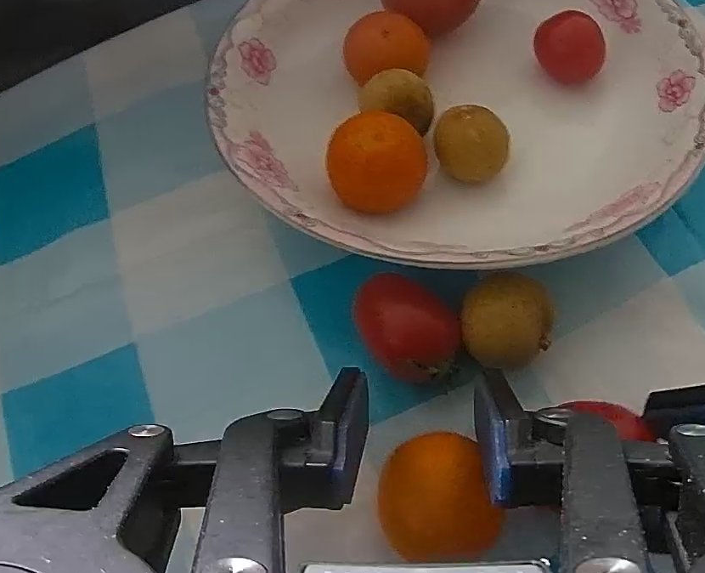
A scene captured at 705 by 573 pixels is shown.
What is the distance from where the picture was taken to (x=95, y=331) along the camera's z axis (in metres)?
0.206

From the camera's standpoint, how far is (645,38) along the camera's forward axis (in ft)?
0.711

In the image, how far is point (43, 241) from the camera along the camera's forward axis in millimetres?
228

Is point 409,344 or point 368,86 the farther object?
point 368,86

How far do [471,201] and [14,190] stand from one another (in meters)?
0.190

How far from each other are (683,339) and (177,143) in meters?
0.200

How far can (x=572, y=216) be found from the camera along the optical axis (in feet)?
0.639

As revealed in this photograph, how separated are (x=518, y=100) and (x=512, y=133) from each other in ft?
0.054

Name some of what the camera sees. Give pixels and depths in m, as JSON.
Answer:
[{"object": "plate", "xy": [669, 193], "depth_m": 0.166}, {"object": "bumpy orange", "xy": [436, 496], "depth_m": 0.133}, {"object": "green-brown fruit", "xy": [504, 319], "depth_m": 0.167}, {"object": "shiny red tomato", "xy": [404, 325], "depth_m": 0.172}]

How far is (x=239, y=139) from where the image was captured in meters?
0.202

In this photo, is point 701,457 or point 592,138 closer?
point 701,457

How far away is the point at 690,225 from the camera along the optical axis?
0.647 feet

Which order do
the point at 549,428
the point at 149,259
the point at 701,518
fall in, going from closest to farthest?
the point at 701,518 → the point at 549,428 → the point at 149,259

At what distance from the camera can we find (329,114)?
0.752ft

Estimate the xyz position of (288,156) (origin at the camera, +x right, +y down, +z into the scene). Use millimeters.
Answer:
(-22, -44, 215)

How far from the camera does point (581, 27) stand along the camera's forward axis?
0.211 m

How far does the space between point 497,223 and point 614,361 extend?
5.8 cm

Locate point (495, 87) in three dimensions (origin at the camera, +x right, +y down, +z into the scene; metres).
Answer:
(0.054, -0.076, 0.230)
